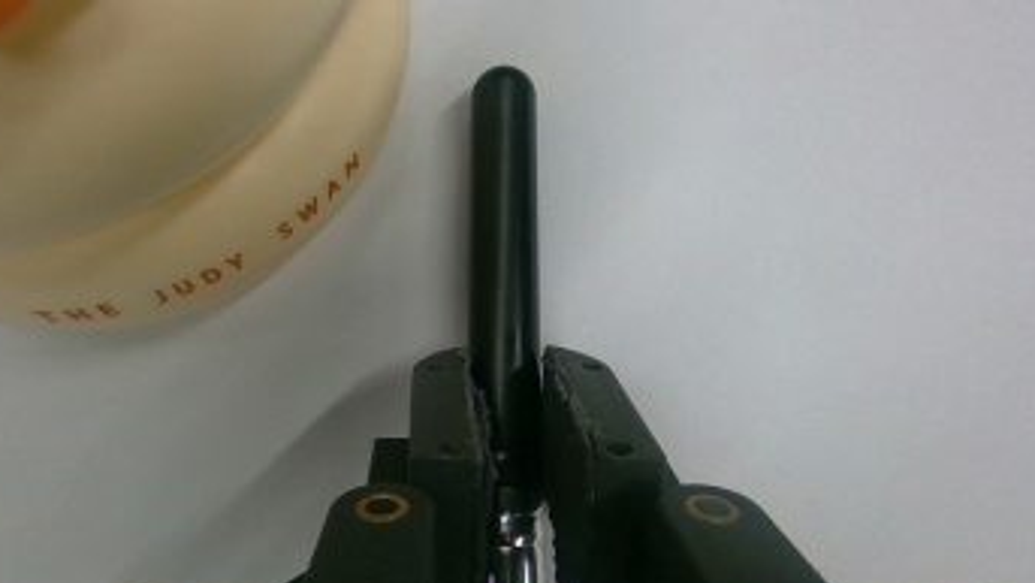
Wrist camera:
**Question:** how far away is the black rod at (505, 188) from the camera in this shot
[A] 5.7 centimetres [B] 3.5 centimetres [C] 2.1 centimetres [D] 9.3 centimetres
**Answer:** D

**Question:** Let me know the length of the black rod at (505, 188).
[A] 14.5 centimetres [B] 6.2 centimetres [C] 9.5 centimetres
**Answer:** B

